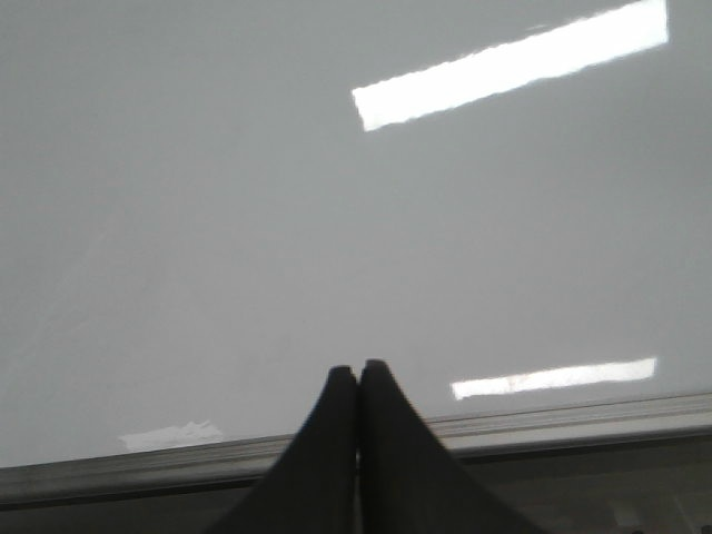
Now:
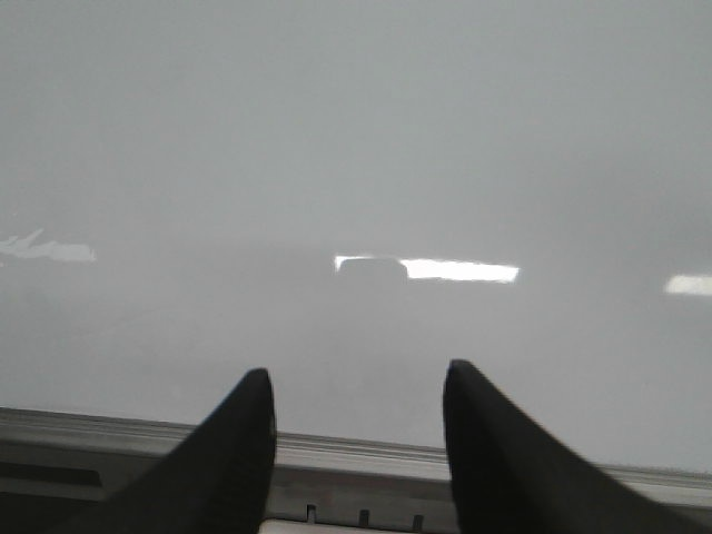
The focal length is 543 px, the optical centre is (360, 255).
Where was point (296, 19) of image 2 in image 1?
[322, 62]
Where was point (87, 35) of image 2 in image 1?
[165, 124]
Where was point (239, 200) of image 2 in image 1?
[302, 216]
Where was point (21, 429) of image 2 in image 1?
[142, 470]
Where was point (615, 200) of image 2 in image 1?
[653, 117]
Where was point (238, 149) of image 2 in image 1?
[294, 174]
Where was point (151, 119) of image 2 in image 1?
[221, 172]
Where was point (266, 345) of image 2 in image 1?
[349, 339]
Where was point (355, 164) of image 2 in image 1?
[395, 157]
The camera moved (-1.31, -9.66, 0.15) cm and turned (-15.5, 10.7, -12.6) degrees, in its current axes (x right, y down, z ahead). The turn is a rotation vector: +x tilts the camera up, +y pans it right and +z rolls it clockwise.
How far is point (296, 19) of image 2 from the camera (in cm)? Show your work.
Same point in image 1: (322, 62)
Lens distortion: small
With the camera's turn undone = (322, 62) rotated by (15.5, -10.7, 12.6) degrees = (274, -150)
Shift in y = -150 − 19 = -169 px
Pixels from centre = -150 − 255 = -405 px
Depth = (focal length × move down − pixels from centre × move ahead) / shift = (543 × (-9.66) − (-405) × 0.15) / (-169) = (-5245.38 − (-60.75)) / (-169) = -5184.63 / (-169) = 30.7 cm
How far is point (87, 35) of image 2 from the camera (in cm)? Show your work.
Same point in image 1: (165, 124)
Lens distortion: small
With the camera's turn undone = (165, 124) rotated by (15.5, -10.7, 12.6) degrees = (66, -132)
Shift in y = -132 − 35 = -167 px
Pixels from centre = -132 − 255 = -387 px
Depth = (focal length × move down − pixels from centre × move ahead) / shift = (543 × (-9.66) − (-387) × 0.15) / (-167) = (-5245.38 − (-58.05)) / (-167) = -5187.33 / (-167) = 31.1 cm
